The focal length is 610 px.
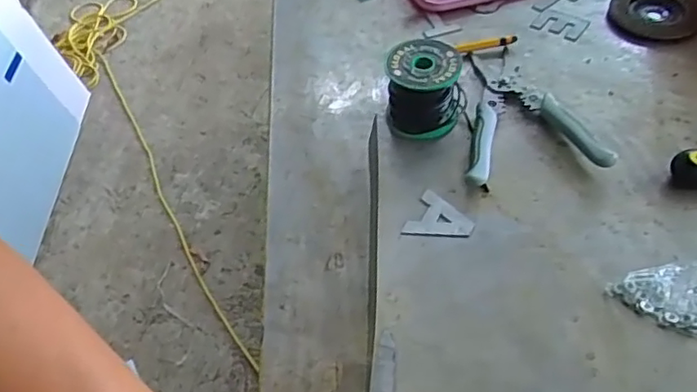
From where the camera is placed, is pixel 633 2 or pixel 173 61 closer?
pixel 633 2

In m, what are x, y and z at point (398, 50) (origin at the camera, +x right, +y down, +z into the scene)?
(0.047, -0.135, 0.572)

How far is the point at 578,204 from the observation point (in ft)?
1.749

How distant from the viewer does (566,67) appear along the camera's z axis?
2.141ft

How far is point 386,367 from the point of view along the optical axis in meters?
0.451

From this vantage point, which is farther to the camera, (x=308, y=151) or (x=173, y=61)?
(x=173, y=61)

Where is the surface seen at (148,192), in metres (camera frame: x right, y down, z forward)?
(-0.530, -0.009, 1.617)

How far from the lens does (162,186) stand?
5.361 ft

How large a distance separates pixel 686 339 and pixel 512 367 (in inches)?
5.10

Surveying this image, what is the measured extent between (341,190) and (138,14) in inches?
73.25

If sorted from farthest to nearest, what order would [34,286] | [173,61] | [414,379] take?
[173,61]
[414,379]
[34,286]

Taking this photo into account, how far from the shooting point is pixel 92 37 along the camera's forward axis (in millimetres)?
2071

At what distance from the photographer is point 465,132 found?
59.8 centimetres

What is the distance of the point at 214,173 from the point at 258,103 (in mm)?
277

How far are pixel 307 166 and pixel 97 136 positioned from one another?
1342 mm

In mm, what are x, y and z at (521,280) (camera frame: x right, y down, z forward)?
(137, 67, 488)

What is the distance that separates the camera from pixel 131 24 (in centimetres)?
209.5

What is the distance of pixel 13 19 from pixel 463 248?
1486 mm

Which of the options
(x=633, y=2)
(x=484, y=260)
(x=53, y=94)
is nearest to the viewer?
(x=484, y=260)

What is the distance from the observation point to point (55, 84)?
1.654 m

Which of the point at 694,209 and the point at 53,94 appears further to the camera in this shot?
the point at 53,94

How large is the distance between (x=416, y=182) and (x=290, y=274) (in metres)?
0.145

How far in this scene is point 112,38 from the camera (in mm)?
2065
